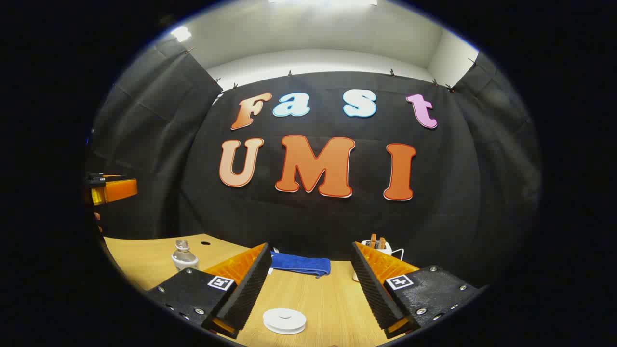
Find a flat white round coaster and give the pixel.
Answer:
(284,321)

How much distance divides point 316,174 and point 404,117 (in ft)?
1.899

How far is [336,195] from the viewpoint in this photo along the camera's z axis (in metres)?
0.616

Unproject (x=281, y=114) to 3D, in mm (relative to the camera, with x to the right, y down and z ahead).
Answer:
(-158, -402, 789)

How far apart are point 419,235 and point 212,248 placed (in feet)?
3.090

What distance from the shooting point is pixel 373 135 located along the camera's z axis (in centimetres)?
64.3

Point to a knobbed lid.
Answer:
[183,256]

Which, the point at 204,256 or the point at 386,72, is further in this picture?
the point at 386,72

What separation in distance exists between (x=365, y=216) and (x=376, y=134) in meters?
0.417

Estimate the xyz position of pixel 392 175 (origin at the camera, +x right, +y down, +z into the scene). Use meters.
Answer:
(0.344, -0.011, 0.578)

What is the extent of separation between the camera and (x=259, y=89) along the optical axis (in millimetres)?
894

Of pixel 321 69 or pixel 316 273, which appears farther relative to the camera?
pixel 321 69

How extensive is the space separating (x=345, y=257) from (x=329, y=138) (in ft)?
2.031

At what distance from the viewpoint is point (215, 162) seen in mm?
774

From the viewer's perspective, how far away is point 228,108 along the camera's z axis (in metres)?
0.904

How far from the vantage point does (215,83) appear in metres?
0.976

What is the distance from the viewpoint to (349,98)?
73.2cm

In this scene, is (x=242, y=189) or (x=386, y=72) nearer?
(x=242, y=189)

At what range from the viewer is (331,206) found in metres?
0.616

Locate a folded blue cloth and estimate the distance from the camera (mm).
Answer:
[300,264], 532 mm
